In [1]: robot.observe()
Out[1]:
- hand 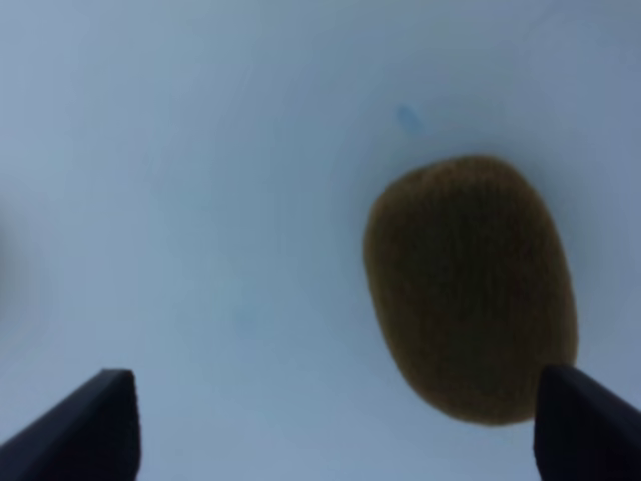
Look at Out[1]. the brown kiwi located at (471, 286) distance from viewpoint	19.8 cm
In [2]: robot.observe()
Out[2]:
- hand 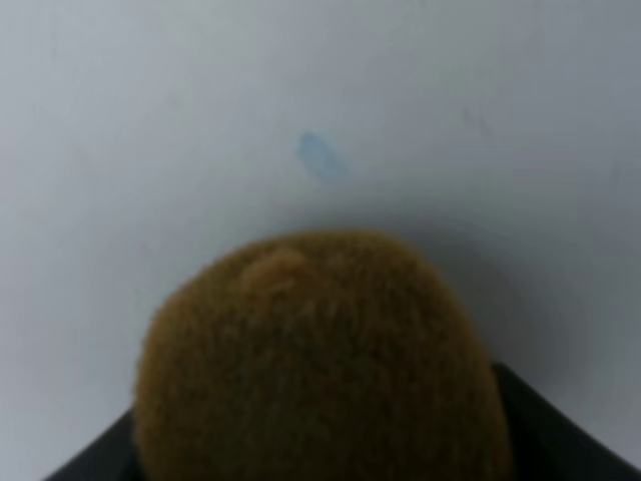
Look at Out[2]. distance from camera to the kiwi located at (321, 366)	8.5 cm
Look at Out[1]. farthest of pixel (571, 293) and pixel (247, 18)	Pixel (571, 293)
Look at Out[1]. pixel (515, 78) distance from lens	19.6 cm
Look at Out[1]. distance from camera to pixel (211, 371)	22.0 cm
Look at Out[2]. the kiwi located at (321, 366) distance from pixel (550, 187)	6.5 cm
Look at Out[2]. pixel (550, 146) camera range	11.9 cm
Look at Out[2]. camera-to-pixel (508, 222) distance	12.5 cm
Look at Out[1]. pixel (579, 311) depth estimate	22.6 cm
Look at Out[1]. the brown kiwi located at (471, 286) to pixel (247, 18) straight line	10.8 cm
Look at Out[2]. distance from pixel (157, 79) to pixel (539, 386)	10.6 cm
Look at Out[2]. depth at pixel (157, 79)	11.1 cm
